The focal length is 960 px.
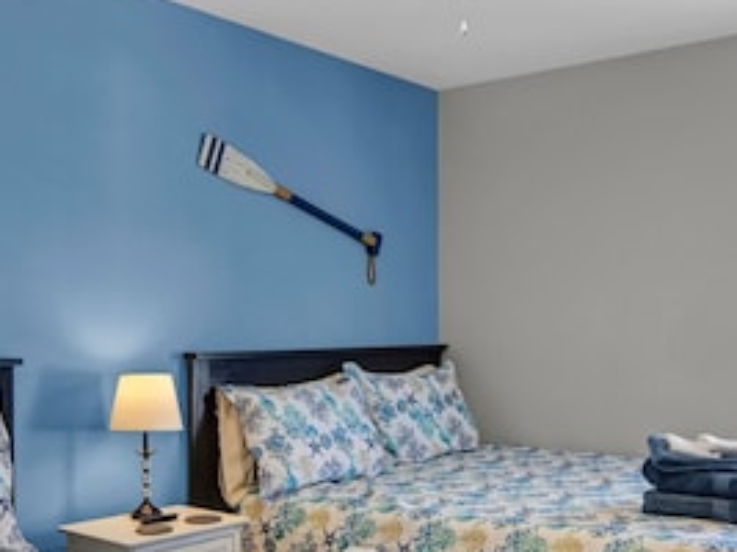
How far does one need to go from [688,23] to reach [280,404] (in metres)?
2.29

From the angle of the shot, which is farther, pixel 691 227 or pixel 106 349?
pixel 691 227

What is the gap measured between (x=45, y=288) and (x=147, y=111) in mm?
790

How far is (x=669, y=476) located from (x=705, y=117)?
6.14ft

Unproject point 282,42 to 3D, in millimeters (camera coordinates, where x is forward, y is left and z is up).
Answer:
(4203, 370, 1007)

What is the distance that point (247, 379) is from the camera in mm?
3894

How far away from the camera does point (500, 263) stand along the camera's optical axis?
4.88 metres

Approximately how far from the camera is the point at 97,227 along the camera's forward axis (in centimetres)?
343

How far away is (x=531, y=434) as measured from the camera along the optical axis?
4.74 meters

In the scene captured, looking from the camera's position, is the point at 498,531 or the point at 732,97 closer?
the point at 498,531

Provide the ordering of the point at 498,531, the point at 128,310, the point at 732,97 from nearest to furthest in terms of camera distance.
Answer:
the point at 498,531, the point at 128,310, the point at 732,97

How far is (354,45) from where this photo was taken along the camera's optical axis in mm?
4311

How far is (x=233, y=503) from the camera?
11.8ft

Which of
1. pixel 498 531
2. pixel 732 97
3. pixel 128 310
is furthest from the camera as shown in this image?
pixel 732 97

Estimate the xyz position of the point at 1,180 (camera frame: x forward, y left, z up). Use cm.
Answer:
(314, 119, 31)

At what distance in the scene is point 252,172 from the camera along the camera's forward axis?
4005 mm

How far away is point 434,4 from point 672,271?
5.28 ft

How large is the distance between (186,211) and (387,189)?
1331 mm

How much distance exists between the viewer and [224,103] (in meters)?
3.92

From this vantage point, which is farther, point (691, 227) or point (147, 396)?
point (691, 227)

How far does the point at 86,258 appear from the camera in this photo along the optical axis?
3.38m

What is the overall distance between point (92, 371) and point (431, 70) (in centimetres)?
230

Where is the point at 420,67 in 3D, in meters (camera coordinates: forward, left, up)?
(4.70, -0.25, 1.01)
